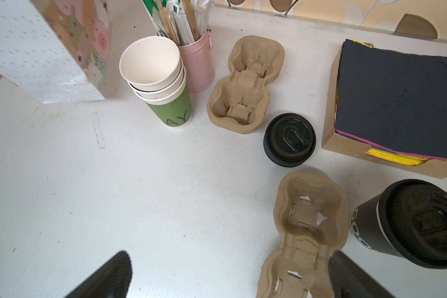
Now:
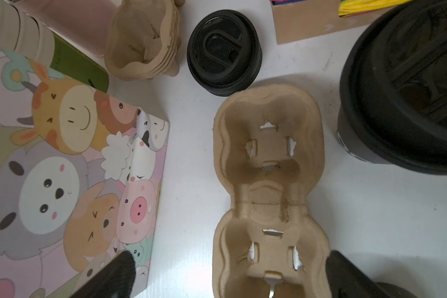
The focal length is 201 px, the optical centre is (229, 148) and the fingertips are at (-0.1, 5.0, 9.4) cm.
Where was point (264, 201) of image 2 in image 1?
[305, 250]
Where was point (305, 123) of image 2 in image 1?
[340, 210]
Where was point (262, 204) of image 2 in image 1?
[304, 252]
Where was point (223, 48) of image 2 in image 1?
[293, 139]
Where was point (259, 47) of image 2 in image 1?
[314, 147]
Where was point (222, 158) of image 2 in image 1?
[281, 210]
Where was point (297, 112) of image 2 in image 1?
[333, 200]
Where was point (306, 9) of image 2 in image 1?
[351, 143]
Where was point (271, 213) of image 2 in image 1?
[309, 260]
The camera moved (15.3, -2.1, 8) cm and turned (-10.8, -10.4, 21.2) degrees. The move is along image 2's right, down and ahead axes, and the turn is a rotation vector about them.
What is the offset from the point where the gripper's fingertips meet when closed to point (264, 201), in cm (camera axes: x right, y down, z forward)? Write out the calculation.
In image 1: (305, 250)
Lens distortion: small
With the camera's turn undone = (305, 250) rotated by (10.8, 10.4, -21.2) degrees = (370, 173)
Parallax in x = 370 - 264 = 106 px
Pixels from centre = 370 - 229 = 141 px
Depth = (focal length · move right - pixels from centre · move ahead) / parallax = (201 · 15.3 - 141 · 8) / 106 = (3075.3 - 1128) / 106 = 1947.3 / 106 = 18.4 cm
Right of the camera ≈ 3.2 cm
Down from the camera ≈ 4.5 cm
Offset = (right, down, depth) - fingertips = (3.2, 4.5, 18.4) - (-0.1, 5.0, 9.4) = (3.3, -0.5, 9.0) cm
Between the fingers? no
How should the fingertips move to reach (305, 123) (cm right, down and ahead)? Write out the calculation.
In image 1: (340, 210)
Lens distortion: small
With the camera's turn undone = (340, 210) rotated by (10.8, 10.4, -21.2) degrees = (400, 121)
Parallax in x = 400 - 305 = 95 px
Pixels from centre = 400 - 229 = 171 px
Depth = (focal length · move right - pixels from centre · move ahead) / parallax = (201 · 15.3 - 171 · 8) / 95 = (3075.3 - 1368) / 95 = 1707.3 / 95 = 18.0 cm
Right of the camera ≈ 6.9 cm
Down from the camera ≈ -2.1 cm
Offset = (right, down, depth) - fingertips = (6.9, -2.1, 18.0) - (-0.1, 5.0, 9.4) = (7.0, -7.1, 8.6) cm
Between the fingers? no
